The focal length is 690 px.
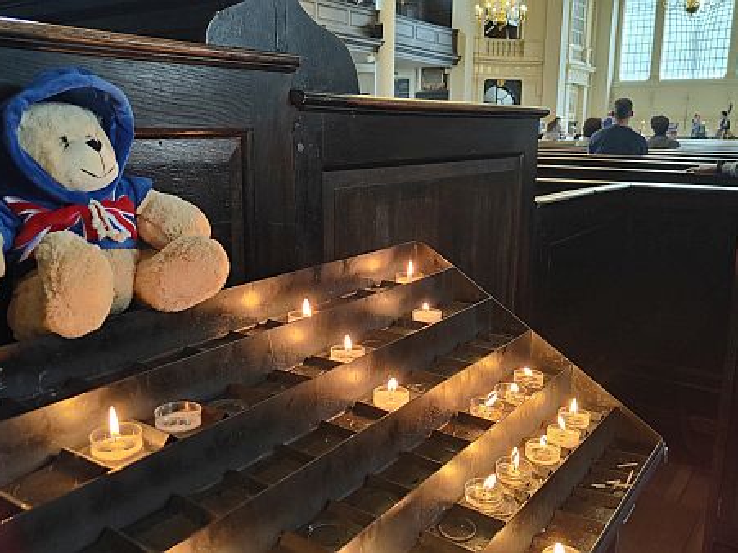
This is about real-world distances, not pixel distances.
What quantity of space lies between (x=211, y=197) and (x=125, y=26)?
0.87 metres

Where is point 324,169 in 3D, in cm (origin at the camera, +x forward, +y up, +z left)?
(158, 25, 10)

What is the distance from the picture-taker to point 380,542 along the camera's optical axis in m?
0.77

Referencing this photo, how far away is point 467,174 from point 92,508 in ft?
5.29

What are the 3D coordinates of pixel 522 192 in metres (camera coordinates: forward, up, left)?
(2.38, 0.29, -0.53)

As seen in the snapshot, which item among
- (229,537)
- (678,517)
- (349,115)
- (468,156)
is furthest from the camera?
(678,517)

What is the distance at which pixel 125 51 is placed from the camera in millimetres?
1092

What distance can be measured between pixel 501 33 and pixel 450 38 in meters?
1.82

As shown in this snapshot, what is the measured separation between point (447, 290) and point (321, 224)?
14.5 inches

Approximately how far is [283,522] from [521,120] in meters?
1.81

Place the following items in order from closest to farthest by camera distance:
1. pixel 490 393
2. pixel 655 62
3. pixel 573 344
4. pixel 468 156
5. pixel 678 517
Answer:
1. pixel 490 393
2. pixel 468 156
3. pixel 678 517
4. pixel 573 344
5. pixel 655 62

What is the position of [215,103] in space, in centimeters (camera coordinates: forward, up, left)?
(127, 32, 28)

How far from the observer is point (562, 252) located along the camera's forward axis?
2739 millimetres

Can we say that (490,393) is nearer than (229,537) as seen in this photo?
No

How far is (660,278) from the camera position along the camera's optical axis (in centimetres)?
307

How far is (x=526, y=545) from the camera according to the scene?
0.91 meters

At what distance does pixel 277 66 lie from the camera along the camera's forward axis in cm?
136

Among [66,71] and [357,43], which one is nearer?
[66,71]

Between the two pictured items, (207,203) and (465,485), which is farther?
(207,203)

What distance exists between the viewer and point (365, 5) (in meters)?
11.6

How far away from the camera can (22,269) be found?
0.92 m

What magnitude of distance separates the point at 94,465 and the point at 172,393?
0.62 feet

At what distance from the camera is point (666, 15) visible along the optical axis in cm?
1876
